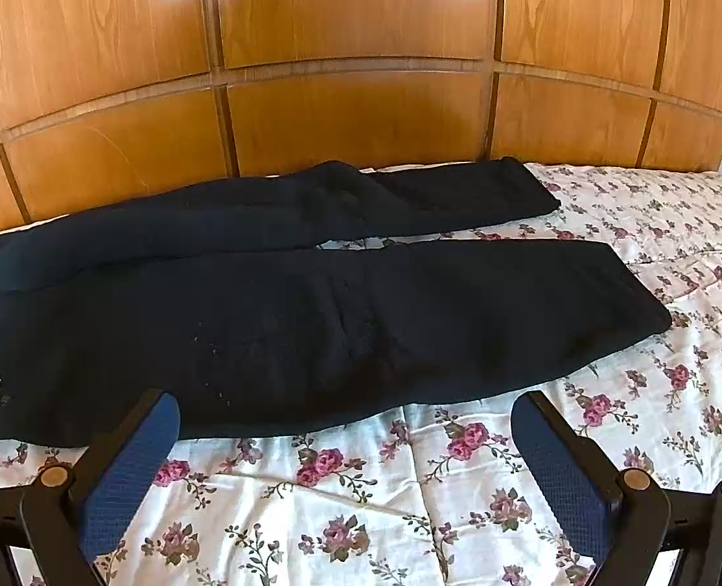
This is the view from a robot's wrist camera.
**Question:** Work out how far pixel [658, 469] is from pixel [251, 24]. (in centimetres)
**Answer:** Roughly 59.1 centimetres.

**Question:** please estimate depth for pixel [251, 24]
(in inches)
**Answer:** Roughly 15.5 inches.

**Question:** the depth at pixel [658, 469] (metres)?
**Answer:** Roughly 0.193 metres.

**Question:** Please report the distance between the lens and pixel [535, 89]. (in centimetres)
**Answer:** Roughly 50.7 centimetres.

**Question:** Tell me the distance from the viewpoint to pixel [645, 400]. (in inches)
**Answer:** Roughly 9.3 inches.

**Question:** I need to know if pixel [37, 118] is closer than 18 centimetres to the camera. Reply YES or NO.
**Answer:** NO.

